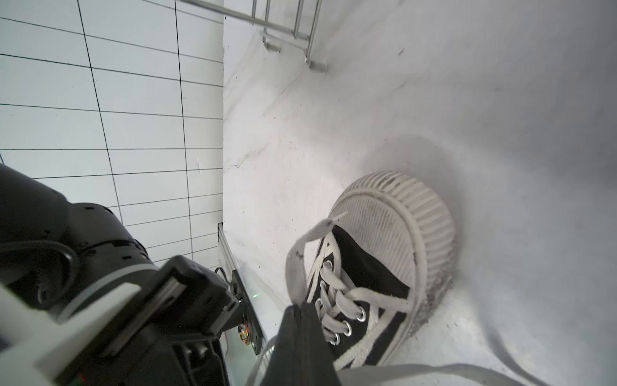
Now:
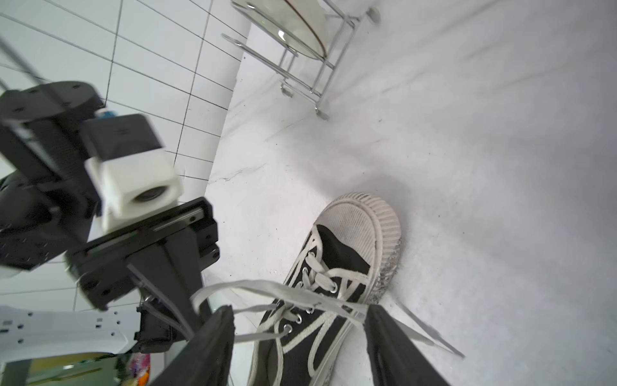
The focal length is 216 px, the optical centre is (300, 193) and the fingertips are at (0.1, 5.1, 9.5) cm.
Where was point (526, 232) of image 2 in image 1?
out of view
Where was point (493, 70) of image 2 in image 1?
out of view
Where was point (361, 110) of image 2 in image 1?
[370, 44]
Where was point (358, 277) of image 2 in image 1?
[393, 303]
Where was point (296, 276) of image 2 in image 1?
[314, 292]
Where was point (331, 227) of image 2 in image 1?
[347, 228]
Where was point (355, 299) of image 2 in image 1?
[393, 330]
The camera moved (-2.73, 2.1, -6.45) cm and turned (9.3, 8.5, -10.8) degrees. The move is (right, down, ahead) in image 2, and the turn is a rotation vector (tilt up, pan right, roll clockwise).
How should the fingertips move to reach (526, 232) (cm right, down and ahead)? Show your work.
In image 1: out of view, so can't triangulate
Estimated depth ~ 14.2 cm
Right of the camera ~ 14.9 cm
Down from the camera ~ 2.4 cm
From the fingertips = (right, down, depth) - fingertips = (14.9, 2.4, 14.2) - (0.1, 5.1, 9.5) = (14.8, -2.7, 4.7) cm
Between the fingers? no
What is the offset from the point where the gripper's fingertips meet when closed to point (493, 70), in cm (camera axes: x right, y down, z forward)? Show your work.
In image 1: out of view, so can't triangulate
Estimated depth ~ 16.8 cm
Right of the camera ~ 15.1 cm
Down from the camera ~ -8.9 cm
From the fingertips = (right, down, depth) - fingertips = (15.1, -8.9, 16.8) - (0.1, 5.1, 9.5) = (15.0, -14.0, 7.3) cm
Between the fingers? no
